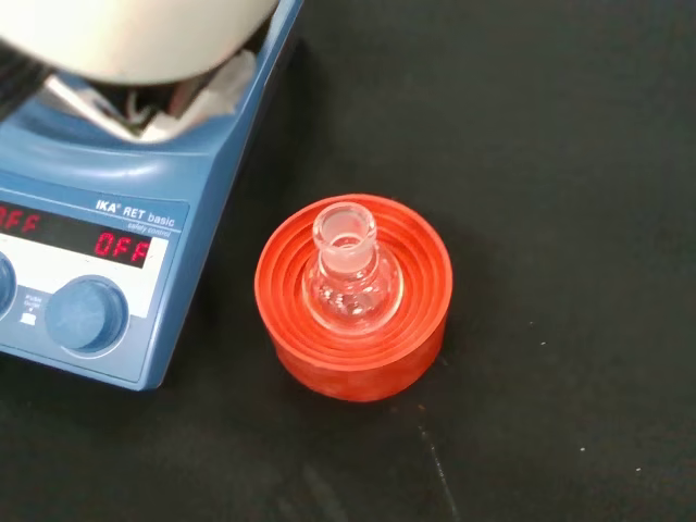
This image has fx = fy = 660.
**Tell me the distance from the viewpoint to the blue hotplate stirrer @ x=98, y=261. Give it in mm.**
About 330 millimetres.

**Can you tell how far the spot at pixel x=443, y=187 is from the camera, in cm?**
About 39.5 centimetres.

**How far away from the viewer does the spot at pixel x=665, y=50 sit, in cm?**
About 43.7 centimetres.

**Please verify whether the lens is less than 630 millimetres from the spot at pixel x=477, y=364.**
Yes.

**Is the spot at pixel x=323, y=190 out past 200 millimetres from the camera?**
Yes.

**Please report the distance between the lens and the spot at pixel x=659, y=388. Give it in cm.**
About 33.2 centimetres.

